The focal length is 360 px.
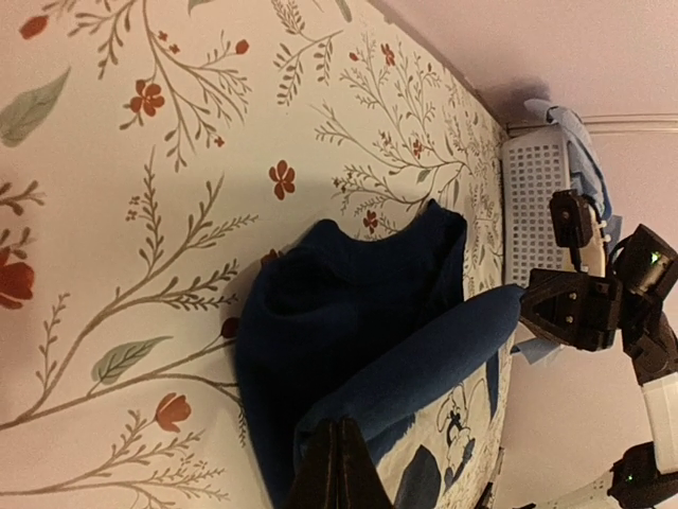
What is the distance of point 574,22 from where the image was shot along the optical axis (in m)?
0.247

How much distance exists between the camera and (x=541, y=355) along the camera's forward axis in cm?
48.4

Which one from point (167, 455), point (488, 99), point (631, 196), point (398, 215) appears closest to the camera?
point (167, 455)

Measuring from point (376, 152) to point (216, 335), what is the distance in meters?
0.148

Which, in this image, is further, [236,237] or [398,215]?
[398,215]

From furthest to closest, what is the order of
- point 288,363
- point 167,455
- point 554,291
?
1. point 554,291
2. point 288,363
3. point 167,455

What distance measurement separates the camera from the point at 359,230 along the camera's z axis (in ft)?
0.680

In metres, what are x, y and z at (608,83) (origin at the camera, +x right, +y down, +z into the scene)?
(0.386, -0.235, 0.373)

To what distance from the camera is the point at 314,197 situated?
0.577 ft

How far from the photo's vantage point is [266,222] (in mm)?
153

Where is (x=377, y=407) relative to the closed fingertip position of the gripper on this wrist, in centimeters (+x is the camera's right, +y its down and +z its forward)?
(1.5, 0.7, 3.3)

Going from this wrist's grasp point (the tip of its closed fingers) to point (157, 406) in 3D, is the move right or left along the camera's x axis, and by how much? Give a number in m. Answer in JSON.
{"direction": "left", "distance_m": 0.064}

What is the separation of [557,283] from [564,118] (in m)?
0.246

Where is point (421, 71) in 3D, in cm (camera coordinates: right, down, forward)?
(7.3, -15.2, 27.8)

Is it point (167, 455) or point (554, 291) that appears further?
point (554, 291)

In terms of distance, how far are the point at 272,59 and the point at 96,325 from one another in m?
0.133

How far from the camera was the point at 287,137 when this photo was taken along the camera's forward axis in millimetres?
161

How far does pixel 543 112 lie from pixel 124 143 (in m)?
0.503

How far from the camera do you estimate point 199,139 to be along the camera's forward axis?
0.125m

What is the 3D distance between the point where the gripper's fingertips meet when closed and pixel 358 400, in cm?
3.0

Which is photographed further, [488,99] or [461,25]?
[488,99]

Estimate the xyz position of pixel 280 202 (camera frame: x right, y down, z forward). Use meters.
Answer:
(-0.025, -0.021, 0.159)

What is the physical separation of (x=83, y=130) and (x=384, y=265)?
0.176 m

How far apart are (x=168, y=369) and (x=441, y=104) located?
30.9 centimetres

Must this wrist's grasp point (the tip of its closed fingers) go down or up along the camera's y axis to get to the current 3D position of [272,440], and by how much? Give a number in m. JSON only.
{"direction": "down", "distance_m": 0.034}

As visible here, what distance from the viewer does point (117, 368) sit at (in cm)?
10.0

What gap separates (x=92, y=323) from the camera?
0.094 meters
